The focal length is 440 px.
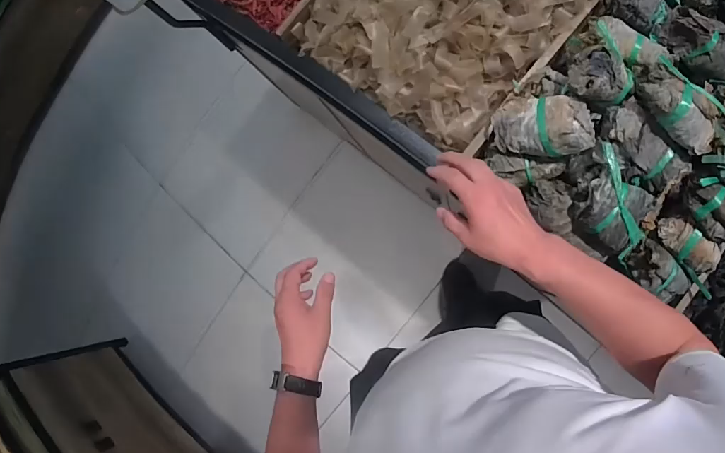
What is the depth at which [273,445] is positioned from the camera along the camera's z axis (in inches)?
18.07

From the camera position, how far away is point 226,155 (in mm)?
1766

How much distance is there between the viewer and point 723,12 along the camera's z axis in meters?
0.413

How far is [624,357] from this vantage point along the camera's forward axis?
14.64 inches

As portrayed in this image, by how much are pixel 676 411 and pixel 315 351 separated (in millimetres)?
398

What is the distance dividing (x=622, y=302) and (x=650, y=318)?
3.5 centimetres

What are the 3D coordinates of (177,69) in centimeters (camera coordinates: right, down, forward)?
(-82.3, -69.2, 169.5)

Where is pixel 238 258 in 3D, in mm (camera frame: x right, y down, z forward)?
(-506, 123, 1713)

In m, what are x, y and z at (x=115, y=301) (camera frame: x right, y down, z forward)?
(-1.206, 0.330, 1.831)

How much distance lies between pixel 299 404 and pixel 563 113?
489 mm

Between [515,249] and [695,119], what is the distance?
11.51 inches

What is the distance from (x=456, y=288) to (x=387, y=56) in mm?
1053

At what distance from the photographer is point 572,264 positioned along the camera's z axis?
42.3 centimetres

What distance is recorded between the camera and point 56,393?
4.206ft

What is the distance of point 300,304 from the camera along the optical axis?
0.535 meters

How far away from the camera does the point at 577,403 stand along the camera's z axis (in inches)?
9.59

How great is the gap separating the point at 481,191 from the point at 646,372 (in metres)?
0.281

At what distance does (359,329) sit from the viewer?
1.513 m
